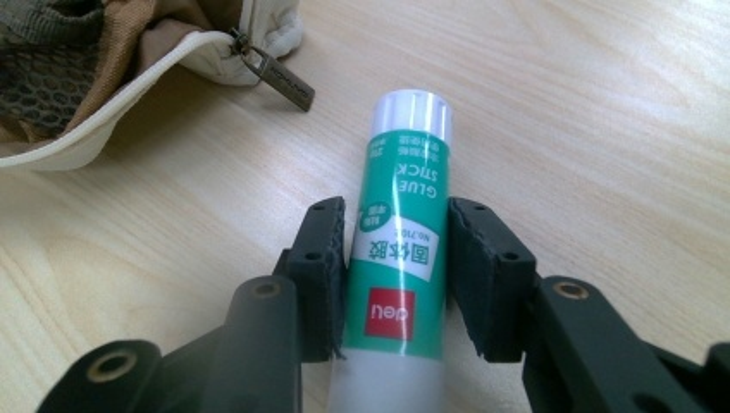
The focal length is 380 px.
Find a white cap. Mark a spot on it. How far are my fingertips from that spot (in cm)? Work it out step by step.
Where the fingertips would meet: at (394, 228), depth ≈ 11.2 cm
White cap: at (412, 109), depth ≈ 10.4 cm
Forward = object depth − fingertip depth = 10.4 − 11.2 = -0.8 cm
Right of the fingertips ≈ 0.5 cm
Down from the fingertips ≈ -3.4 cm
Total distance = √(forward² + right² + down²) = √((-0.8)² + 0.5² + (-3.4)²) = 3.5 cm
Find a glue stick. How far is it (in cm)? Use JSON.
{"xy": [388, 374], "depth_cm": 7.7}
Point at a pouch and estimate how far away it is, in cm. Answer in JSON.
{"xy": [90, 50], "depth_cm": 9.8}
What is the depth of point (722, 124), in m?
0.14
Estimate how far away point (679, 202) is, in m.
0.12
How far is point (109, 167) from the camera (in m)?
0.13
